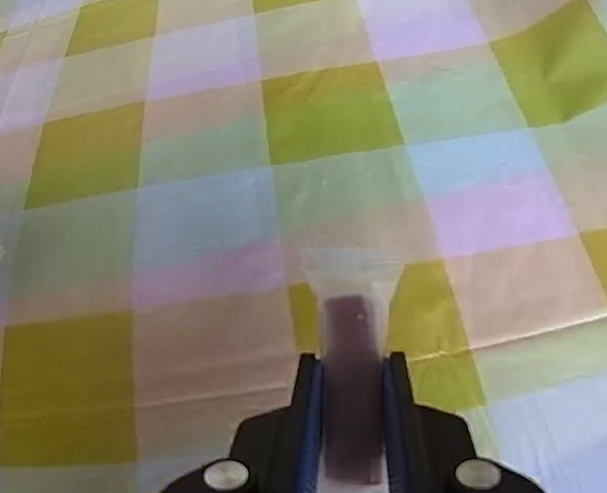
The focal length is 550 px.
Q: Of the two, the dark brown bar at x=354, y=380 and the spot at pixel x=533, y=155, which is closest to the camera? Tell me briefly.
A: Should be the dark brown bar at x=354, y=380.
Q: Would you say the spot at pixel x=195, y=79 lies more than 40 cm from where the camera is?
A: No
Q: Which of the spot at pixel x=309, y=143 and the spot at pixel x=10, y=410 is at the greater distance from the camera? Tell me briefly.
A: Looks like the spot at pixel x=309, y=143.
Q: How far is the dark brown bar at x=354, y=380 to the spot at pixel x=533, y=155? Tell me briefly.
A: Estimated: 14.5 cm.
Q: The spot at pixel x=382, y=235: more than 10 cm from the lens or not?
A: Yes
Q: Looking at this photo, what's the depth of the spot at pixel x=40, y=144? Tell me briefly.
A: Estimated at 24.2 cm.
Q: Quick one: depth of the spot at pixel x=123, y=284? Tell me briefly.
A: Approximately 19.6 cm.
